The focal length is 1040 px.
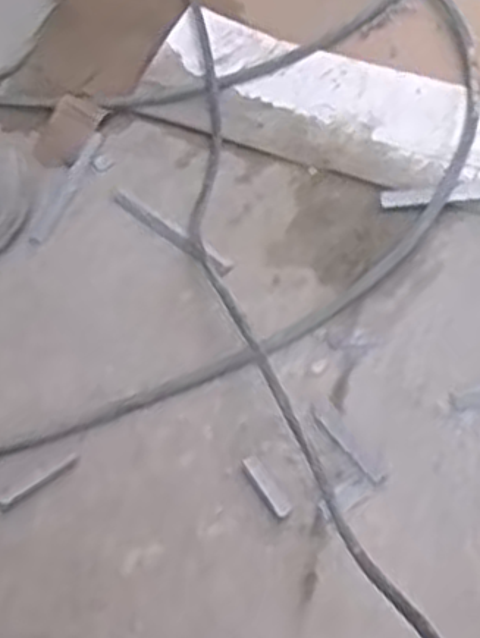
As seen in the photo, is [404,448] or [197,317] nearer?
[404,448]

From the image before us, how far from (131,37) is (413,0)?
0.820ft

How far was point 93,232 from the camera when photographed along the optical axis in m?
0.807

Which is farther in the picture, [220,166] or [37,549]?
[220,166]

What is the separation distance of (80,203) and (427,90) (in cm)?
29.2

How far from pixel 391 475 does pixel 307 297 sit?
0.147 metres

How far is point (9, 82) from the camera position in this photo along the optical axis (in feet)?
2.974

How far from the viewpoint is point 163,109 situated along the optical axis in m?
0.856

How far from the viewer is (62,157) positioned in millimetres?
864

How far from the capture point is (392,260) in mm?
749

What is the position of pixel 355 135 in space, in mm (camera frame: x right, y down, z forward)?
(92, -145, 814)

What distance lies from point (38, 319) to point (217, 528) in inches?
8.22

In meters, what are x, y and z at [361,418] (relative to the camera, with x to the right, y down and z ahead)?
(0.080, 0.064, 0.694)

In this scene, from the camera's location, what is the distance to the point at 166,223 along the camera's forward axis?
2.629 ft

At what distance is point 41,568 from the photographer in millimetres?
676

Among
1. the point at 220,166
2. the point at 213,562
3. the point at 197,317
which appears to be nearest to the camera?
the point at 213,562

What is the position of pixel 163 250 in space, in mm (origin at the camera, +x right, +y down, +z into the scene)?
(-57, -52, 784)

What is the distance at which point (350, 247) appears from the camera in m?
0.764

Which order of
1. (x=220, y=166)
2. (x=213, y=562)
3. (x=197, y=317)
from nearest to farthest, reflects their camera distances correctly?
(x=213, y=562) → (x=197, y=317) → (x=220, y=166)

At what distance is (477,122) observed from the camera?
79.2 cm

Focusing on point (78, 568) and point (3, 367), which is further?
point (3, 367)

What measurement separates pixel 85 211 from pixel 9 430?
18.2cm

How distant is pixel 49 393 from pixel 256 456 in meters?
0.152
